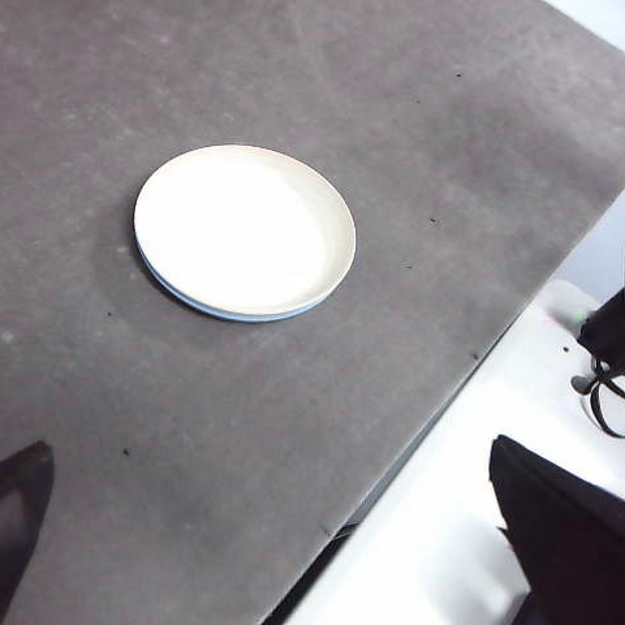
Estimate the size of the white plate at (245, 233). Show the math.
Real span ≈ 20.6 cm
Opposite edges: (136, 233), (354, 233)
Apparent span = 354 - 136 = 218 px
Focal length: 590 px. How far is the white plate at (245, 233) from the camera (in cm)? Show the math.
Depth = focal length * real span / apparent span = 590 * 20.6 / 218 = 55.8 cm
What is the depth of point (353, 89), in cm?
71.8
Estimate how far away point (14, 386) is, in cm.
45.4
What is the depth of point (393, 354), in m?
0.534
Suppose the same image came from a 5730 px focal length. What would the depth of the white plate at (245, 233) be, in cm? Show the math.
Depth = focal length * real span / apparent span = 5730 * 20.6 / 218 = 541.5 cm
